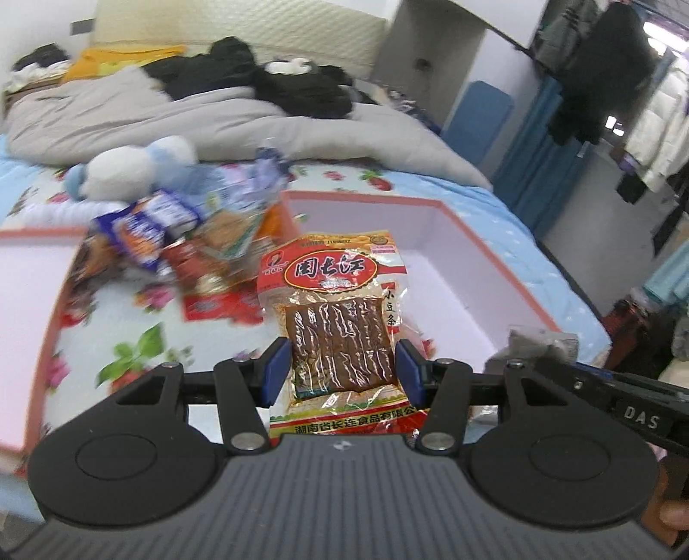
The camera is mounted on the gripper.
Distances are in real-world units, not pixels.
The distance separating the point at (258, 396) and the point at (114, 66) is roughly 1.723 metres.
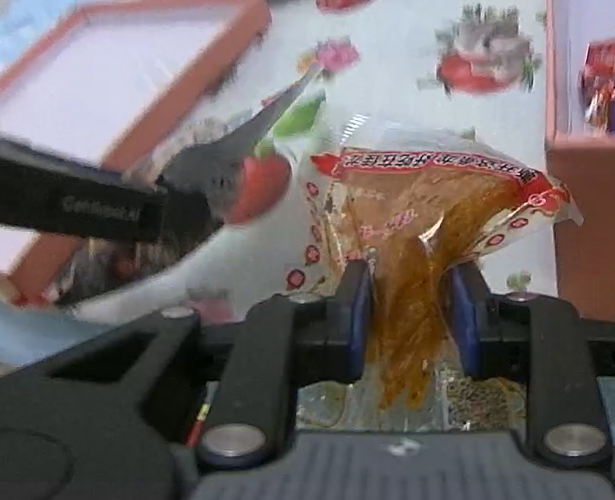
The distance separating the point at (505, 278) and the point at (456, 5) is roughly 0.272 metres.
